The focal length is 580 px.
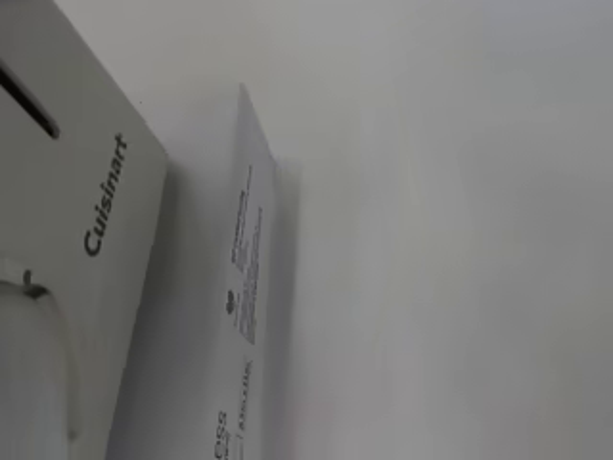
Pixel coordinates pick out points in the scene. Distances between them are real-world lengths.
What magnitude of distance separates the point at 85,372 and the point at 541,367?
0.517 feet

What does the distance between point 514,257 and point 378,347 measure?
67mm

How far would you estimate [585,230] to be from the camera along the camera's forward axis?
240mm

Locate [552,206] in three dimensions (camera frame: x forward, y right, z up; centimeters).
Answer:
(24.8, 10.3, 1.0)

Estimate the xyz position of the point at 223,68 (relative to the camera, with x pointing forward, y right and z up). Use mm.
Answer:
(339, -50, 94)

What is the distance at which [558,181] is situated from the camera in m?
0.254

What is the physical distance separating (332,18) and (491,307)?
7.77 inches

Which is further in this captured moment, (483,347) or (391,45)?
(391,45)

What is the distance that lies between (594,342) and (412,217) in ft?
0.286

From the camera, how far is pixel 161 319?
195 millimetres

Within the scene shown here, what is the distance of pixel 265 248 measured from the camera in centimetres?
25.7

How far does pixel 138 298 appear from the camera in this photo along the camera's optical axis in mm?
194

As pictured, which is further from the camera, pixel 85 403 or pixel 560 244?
pixel 560 244

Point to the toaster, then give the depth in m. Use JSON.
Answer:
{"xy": [58, 267], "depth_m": 0.152}

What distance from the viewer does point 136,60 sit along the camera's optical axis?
0.359m

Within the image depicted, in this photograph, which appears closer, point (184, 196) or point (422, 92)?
point (184, 196)

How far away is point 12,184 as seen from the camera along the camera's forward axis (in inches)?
5.44

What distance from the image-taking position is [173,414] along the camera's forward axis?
178 mm
